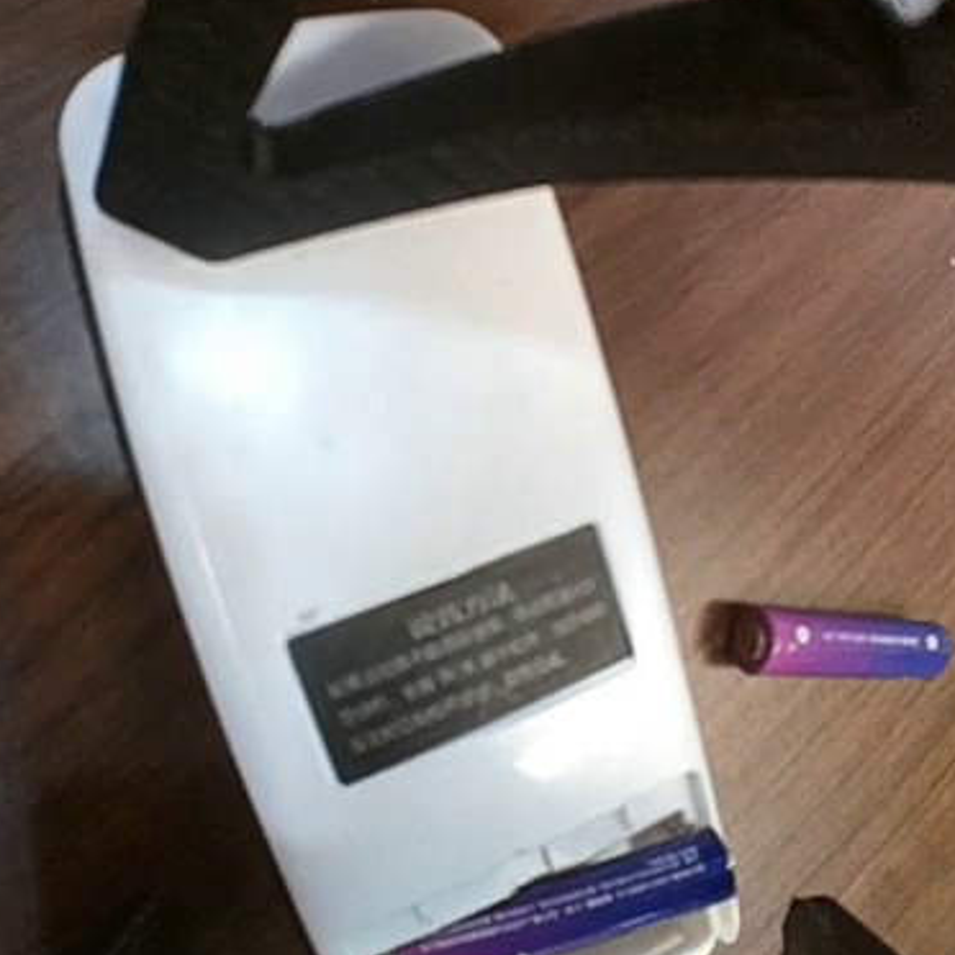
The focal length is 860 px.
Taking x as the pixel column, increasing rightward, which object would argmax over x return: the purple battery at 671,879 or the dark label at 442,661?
the purple battery
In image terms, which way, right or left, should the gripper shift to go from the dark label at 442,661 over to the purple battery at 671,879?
right
